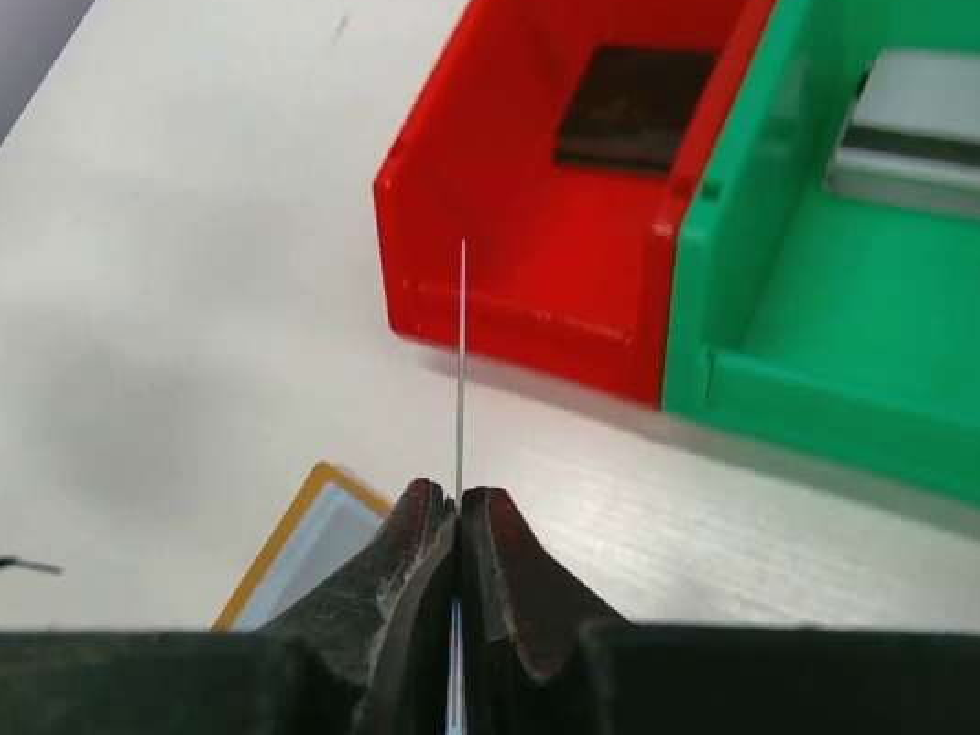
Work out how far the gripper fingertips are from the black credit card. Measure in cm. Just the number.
25.7
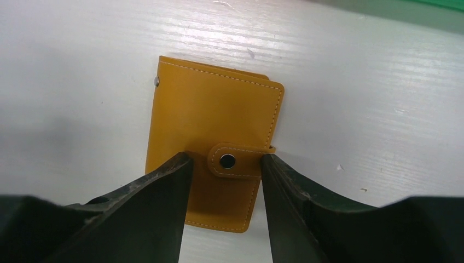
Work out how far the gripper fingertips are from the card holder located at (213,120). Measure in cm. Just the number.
2.6
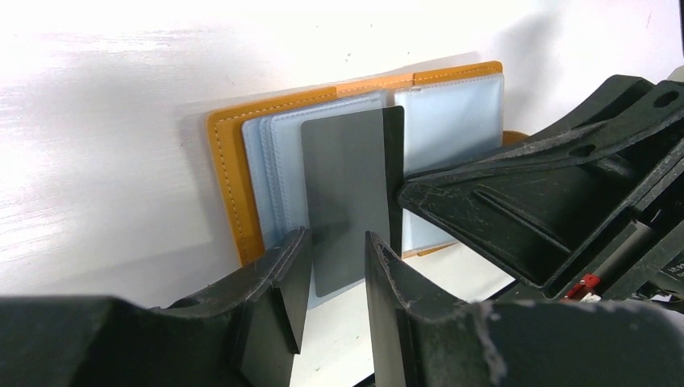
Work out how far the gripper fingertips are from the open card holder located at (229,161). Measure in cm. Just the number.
5.3
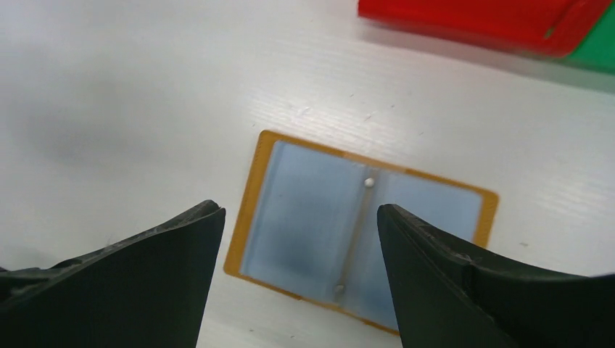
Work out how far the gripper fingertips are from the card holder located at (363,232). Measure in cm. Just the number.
7.0
